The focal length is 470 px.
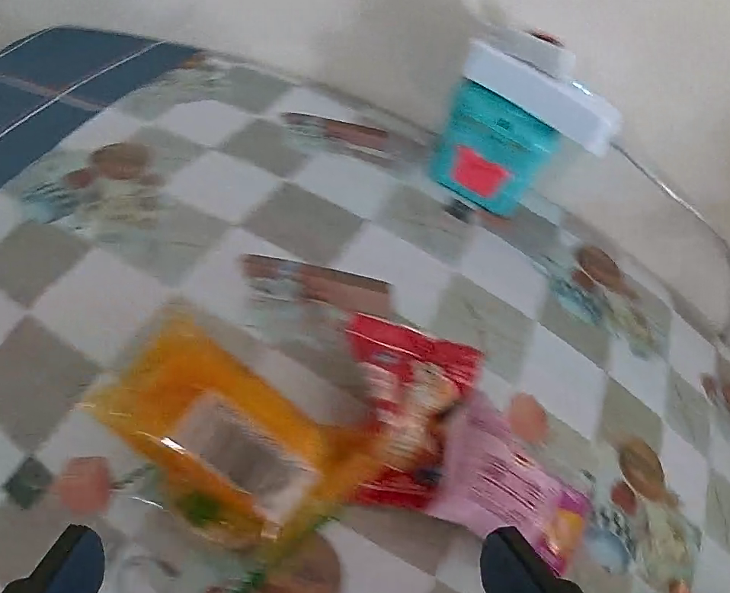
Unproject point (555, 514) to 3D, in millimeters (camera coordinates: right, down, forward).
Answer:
(92, 94, 187)

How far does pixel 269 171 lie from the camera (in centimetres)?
32.7

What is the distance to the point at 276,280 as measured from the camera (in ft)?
0.883

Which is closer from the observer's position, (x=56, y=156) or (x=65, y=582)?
(x=65, y=582)

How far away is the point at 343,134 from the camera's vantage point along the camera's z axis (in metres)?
0.378

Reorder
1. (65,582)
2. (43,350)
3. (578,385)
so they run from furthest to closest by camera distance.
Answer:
1. (578,385)
2. (43,350)
3. (65,582)

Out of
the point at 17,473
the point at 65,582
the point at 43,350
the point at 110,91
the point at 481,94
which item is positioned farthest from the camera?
the point at 110,91

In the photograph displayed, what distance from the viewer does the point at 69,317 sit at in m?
0.221

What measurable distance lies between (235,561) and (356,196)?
0.250 meters

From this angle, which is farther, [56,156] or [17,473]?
[56,156]

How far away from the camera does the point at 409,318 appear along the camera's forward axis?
0.910 ft

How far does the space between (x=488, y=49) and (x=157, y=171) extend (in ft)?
0.808

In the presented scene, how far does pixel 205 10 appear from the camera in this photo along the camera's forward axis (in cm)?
40.0

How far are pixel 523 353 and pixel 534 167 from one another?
5.30 inches

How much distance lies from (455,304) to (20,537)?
0.907 ft

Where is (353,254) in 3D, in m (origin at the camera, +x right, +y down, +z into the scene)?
(-0.007, -0.027, 0.297)

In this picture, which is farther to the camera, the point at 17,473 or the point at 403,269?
the point at 403,269

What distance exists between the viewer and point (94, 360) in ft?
0.693

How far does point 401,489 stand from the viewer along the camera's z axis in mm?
208

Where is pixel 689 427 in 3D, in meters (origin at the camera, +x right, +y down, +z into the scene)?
(0.265, 0.084, 0.300)

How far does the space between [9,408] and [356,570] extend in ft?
0.632

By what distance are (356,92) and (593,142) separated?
0.727ft

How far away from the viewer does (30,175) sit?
27.8 centimetres
